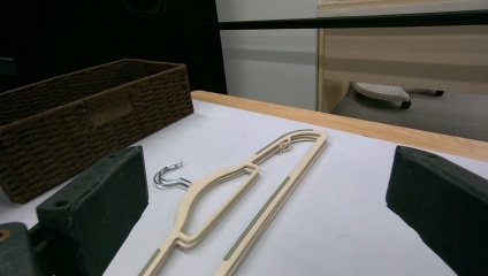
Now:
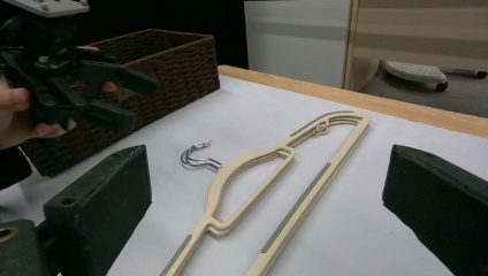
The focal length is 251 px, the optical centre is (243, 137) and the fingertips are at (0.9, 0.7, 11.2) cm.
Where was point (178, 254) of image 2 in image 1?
[146, 267]
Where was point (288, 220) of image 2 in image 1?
[249, 229]
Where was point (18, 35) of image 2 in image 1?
out of view
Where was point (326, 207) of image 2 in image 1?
[285, 216]
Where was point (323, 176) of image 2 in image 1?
[283, 189]
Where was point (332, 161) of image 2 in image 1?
[291, 175]
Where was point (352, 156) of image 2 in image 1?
[311, 170]
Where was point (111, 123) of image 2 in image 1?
[85, 149]
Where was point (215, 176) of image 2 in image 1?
[185, 194]
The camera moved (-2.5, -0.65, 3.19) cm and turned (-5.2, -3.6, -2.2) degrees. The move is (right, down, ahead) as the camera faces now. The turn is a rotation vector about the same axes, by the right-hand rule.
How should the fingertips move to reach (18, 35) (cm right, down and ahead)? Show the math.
Match in image 1: out of view, so can't triangulate
Depth: about 22.3 cm
Right of the camera: about -20.1 cm
Down from the camera: about -9.2 cm
From the fingertips = (right, down, depth) - fingertips = (-20.1, -9.2, 22.3) - (0.9, 0.7, 11.2) = (-21.0, -9.9, 11.1) cm
Would the fingertips close on that exact spot? no
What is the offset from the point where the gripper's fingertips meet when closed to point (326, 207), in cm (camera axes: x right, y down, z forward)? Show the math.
Match in image 1: (285, 216)
Lens distortion: small
Without the rotation = (285, 216) rotated by (5.2, 3.6, 2.2) degrees = (298, 194)
Disparity in x = 298 - 326 = -28 px
Pixels from centre = 298 - 243 = 55 px
Depth = (focal length * move right - pixels from centre * move ahead) / disparity = (251 * (-2.5) - 55 * 3.19) / (-28) = (-627.5 - 175.45) / (-28) = -802.95 / (-28) = 28.7 cm
Right of the camera = (x - centre x) * depth / focal length = (326 - 243) * 28.7 / 251 = 9.5 cm
Down from the camera = (y - centre y) * depth / focal length = (207 - 137) * 28.7 / 251 = 8.0 cm
From the fingertips = (right, down, depth) - fingertips = (9.5, 8.0, 28.7) - (0.9, 0.7, 11.2) = (8.6, 7.3, 17.5) cm
Would the fingertips close on that exact spot? no
